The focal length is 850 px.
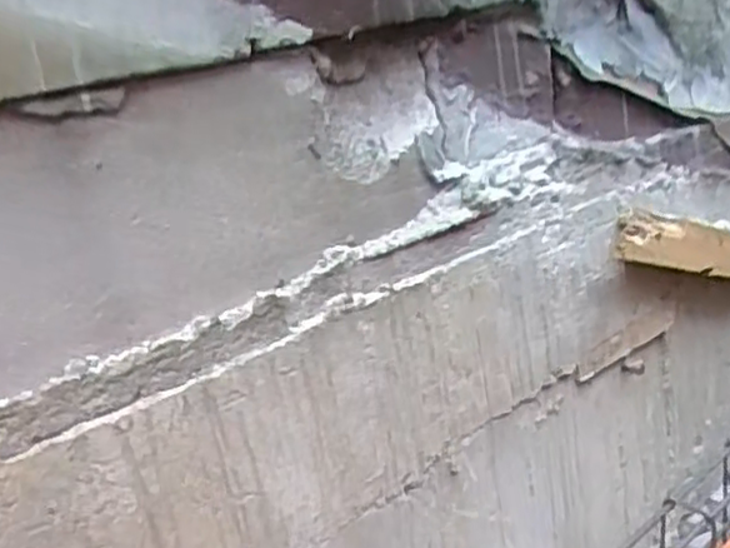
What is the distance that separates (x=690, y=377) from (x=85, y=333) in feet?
3.015

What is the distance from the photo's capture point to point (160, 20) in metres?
0.576

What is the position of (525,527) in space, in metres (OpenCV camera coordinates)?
(0.185, 0.292, 0.969)

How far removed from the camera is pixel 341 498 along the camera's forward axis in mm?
769

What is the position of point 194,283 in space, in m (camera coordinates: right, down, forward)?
(-0.136, 0.008, 0.685)

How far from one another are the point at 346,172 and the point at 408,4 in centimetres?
16.6

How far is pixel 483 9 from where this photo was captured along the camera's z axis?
2.769 feet

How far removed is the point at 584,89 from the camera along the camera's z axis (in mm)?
982

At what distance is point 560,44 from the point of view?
3.098 ft

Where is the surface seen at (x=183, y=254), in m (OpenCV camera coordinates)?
(-0.143, -0.015, 0.672)

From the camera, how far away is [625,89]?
1.047m

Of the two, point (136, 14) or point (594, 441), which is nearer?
point (136, 14)

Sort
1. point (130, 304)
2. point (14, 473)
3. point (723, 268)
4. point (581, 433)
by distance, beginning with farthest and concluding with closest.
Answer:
point (723, 268) → point (581, 433) → point (130, 304) → point (14, 473)

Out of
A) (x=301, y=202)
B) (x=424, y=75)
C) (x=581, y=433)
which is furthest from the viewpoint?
(x=581, y=433)

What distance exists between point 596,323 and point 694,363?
0.976 ft

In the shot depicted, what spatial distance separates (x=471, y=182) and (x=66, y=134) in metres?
0.413

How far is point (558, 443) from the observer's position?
1.002 m

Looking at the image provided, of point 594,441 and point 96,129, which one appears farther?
point 594,441

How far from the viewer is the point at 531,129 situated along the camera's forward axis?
92.0 centimetres

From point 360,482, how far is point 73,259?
13.15 inches

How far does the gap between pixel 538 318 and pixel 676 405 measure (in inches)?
16.68

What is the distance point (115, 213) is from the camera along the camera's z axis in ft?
2.048
